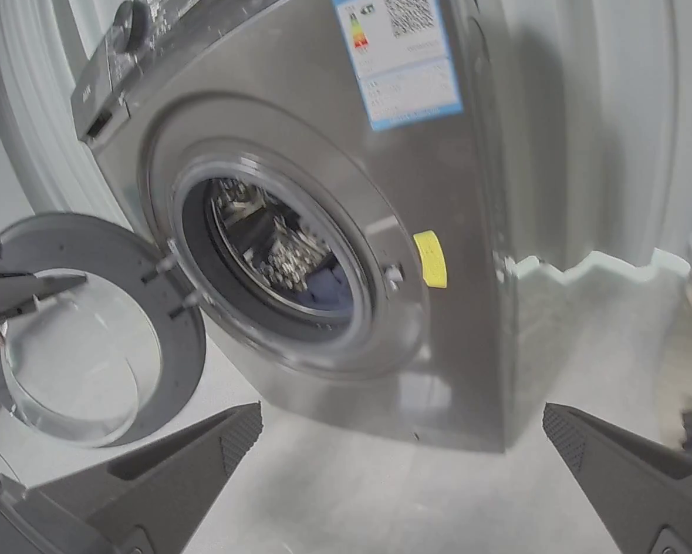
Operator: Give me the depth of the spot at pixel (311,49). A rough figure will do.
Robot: 7 inches
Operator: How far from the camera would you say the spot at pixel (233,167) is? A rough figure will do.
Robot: 12 inches
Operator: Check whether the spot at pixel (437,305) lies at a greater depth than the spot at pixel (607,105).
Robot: No
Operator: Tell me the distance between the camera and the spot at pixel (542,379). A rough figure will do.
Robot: 23 inches
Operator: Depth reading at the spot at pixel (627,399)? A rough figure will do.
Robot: 17 inches
